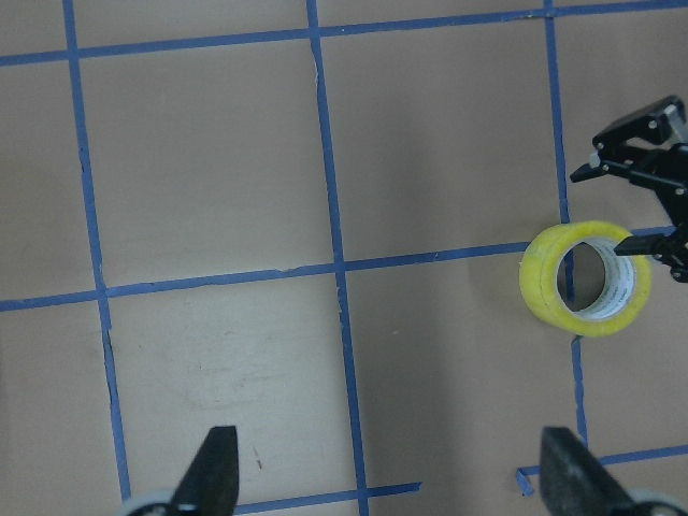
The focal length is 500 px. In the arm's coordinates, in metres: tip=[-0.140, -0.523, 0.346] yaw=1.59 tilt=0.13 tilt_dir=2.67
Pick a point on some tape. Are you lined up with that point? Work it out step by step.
Tape: pixel (621, 300)
Where the gripper would land: (340, 317)
Error right in the picture ≈ 0.274 m
Error up in the picture ≈ 0.013 m
Picture right, in the arm's axes = (cos(yaw), sin(yaw)) = (cos(1.59), sin(1.59)) = (-0.019, 1.000)
Picture up, in the arm's axes = (-sin(yaw), cos(yaw)) = (-1.000, -0.019)
Move = error right × picture right + error up × picture up = 0.274 × (-0.019, 1.000) + 0.013 × (-1.000, -0.019) = (-0.018, 0.274) m
Target = tip + move = (-0.140, -0.523) + (-0.018, 0.274) = (-0.158, -0.249) m
Length of the move = √((-0.018)² + 0.274²) = 0.275 m
Lined up (within 0.02 m)? 0.275 ≥ 0.02, so no
